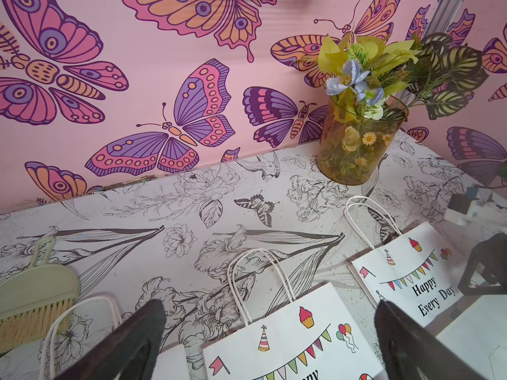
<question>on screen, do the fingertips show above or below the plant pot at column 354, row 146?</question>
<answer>Below</answer>
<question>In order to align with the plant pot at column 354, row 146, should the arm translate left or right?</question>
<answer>Right</answer>
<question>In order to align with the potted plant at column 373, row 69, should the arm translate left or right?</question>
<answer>Right</answer>
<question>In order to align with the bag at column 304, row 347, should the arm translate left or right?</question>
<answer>Right</answer>
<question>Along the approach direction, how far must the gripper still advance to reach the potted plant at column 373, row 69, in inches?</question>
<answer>Around 14.3 in</answer>
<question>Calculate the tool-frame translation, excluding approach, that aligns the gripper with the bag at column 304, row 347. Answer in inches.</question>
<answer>Right by 1.7 in; down by 8.7 in</answer>
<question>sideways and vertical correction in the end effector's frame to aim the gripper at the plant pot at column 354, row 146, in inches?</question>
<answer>Right by 6.8 in; down by 1.6 in</answer>
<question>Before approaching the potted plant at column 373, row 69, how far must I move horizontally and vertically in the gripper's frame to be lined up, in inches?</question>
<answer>Right by 7.0 in; up by 3.6 in</answer>
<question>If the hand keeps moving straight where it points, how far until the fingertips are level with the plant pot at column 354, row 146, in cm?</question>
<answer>Around 38.3 cm</answer>
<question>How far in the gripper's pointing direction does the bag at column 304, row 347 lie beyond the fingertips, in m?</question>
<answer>Around 0.108 m</answer>
